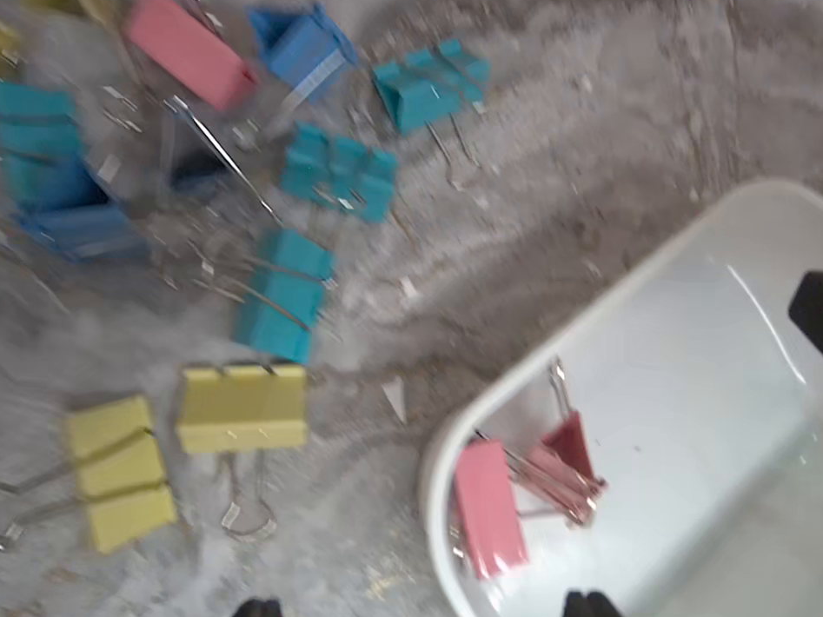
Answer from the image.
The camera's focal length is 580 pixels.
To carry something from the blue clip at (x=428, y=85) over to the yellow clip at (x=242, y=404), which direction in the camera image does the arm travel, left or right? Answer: left
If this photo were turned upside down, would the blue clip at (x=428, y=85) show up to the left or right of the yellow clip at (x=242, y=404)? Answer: left
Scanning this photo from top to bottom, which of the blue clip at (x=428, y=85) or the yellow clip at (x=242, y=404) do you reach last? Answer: the yellow clip
